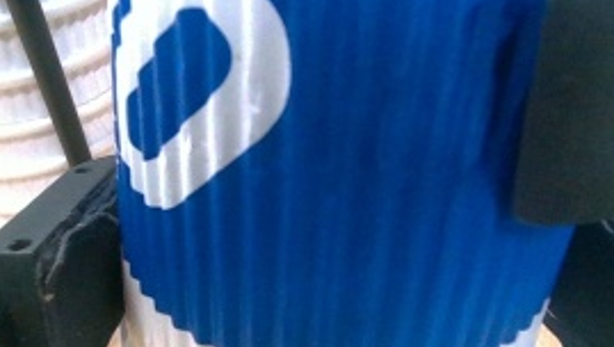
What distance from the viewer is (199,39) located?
1.87 inches

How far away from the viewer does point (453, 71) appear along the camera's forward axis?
4.3cm

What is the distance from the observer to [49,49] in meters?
0.117

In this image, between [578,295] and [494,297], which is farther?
[578,295]

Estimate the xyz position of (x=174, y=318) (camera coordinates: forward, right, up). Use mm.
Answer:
(64, -17, -19)

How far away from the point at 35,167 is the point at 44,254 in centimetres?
8.7

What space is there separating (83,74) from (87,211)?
7.4 centimetres

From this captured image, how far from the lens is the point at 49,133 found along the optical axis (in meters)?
0.138

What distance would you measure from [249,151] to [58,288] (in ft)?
0.127

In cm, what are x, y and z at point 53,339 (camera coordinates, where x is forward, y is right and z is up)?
(6.7, -3.5, -2.3)

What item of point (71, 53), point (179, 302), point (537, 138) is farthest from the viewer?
point (71, 53)

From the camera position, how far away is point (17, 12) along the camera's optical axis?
0.356 ft

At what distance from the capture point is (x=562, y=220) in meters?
0.045

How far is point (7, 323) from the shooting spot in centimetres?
6.5

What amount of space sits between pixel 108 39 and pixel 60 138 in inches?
1.23

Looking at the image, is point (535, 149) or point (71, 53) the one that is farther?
point (71, 53)

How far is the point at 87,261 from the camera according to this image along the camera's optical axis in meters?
0.074

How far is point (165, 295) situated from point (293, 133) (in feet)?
0.102

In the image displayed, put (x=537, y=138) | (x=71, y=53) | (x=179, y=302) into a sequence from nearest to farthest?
(x=537, y=138), (x=179, y=302), (x=71, y=53)

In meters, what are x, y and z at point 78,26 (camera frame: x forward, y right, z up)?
(0.131, -0.060, 0.039)

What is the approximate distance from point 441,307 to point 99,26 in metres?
0.123

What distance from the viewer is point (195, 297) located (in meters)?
0.060
